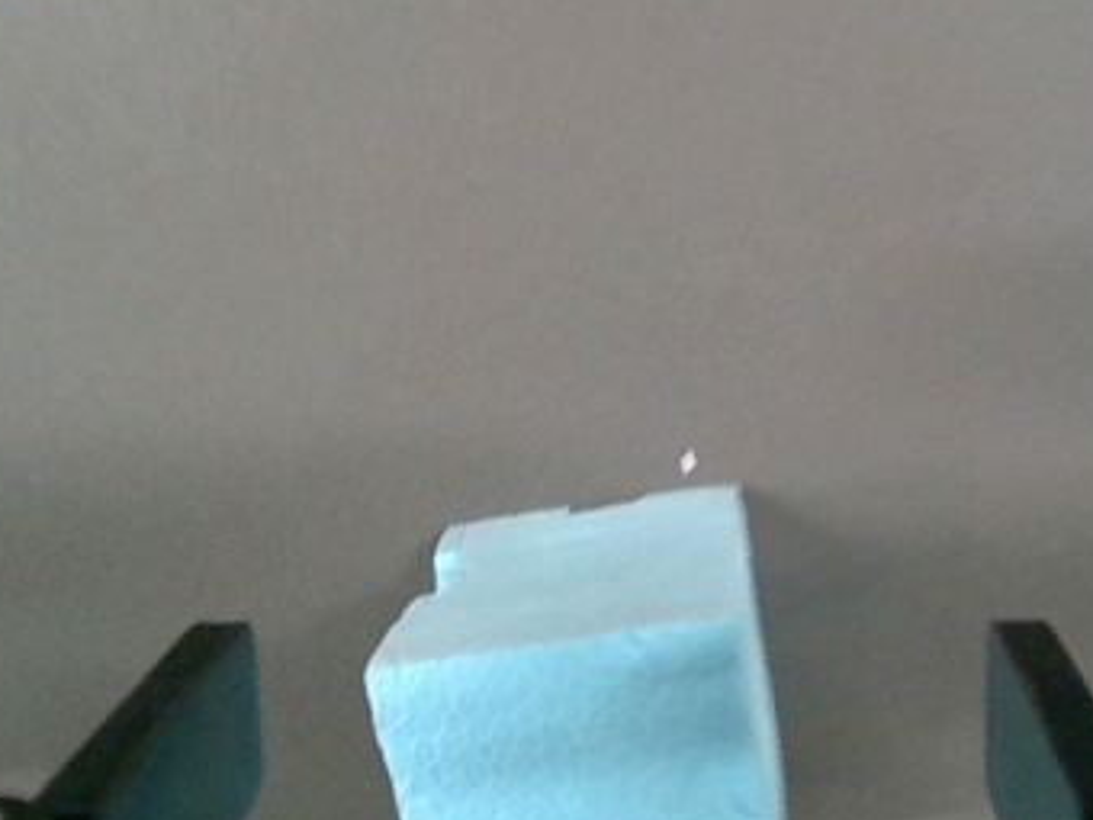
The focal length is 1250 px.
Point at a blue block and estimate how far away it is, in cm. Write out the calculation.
Location: (589, 738)
Edge pixels: (391, 781), (776, 723)
Size in pixels = sqrt((776 - 391)^2 + (781 - 723)^2) = 389 px
Physical size: about 6.0 cm
Depth = focal length * physical size / size in pixels = 1250 * 6.0 / 389 = 19.3 cm
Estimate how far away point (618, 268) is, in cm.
24.6
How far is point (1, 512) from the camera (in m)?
0.25
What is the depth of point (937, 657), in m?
0.26
